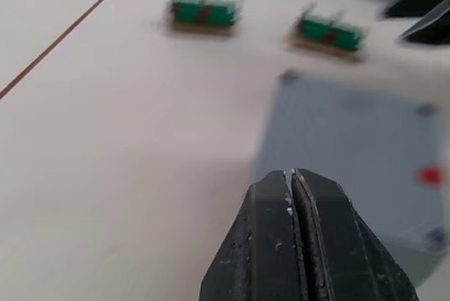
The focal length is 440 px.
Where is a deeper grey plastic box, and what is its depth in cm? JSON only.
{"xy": [371, 141], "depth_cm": 17.7}
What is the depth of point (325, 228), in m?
0.07
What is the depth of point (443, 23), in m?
0.23
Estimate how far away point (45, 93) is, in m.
0.24
